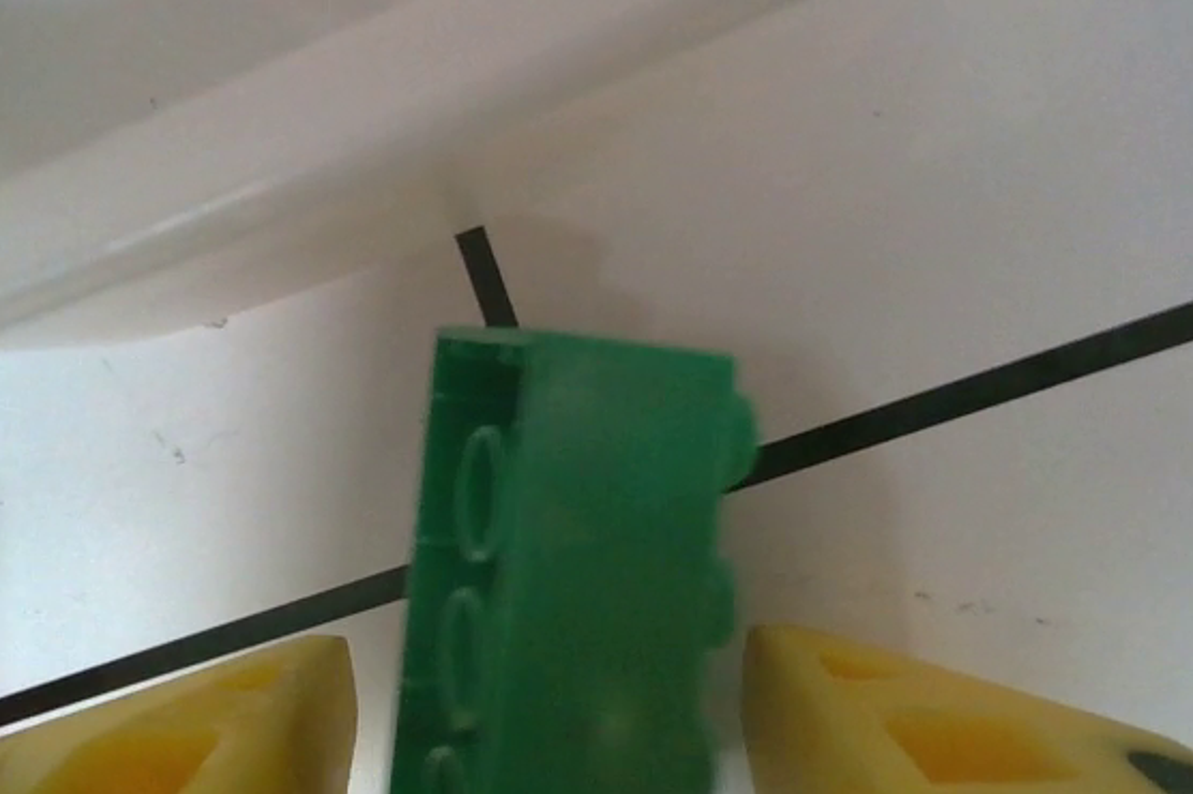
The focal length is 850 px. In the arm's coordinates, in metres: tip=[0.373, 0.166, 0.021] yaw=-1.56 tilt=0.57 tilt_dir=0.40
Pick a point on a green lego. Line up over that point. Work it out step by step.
Green lego: pixel (567, 580)
Where the gripper would land: (545, 678)
Offset right in the image ≈ 0.007 m
Offset up in the image ≈ 0.015 m
Image right, in the arm's axes = (cos(yaw), sin(yaw)) = (cos(-1.56), sin(-1.56)) = (0.011, -1.000)
Image up, in the arm's axes = (-sin(yaw), cos(yaw)) = (1.000, 0.011)
Move = offset right × image right + offset up × image up = 0.007 × (0.011, -1.000) + 0.015 × (1.000, 0.011) = (0.015, -0.007) m
Target = tip + move = (0.373, 0.166) + (0.015, -0.007) = (0.388, 0.159) m
Distance to move = √(0.015² + (-0.007)²) = 0.017 m
Lined up before the move (within 0.02 m)? 0.017 < 0.02, so yes
